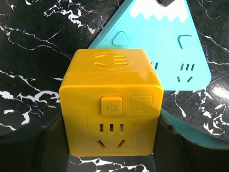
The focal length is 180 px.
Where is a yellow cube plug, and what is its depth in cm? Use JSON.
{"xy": [111, 100], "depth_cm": 9.8}
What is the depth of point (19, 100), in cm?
20.5
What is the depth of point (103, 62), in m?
0.12
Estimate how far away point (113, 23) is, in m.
0.17
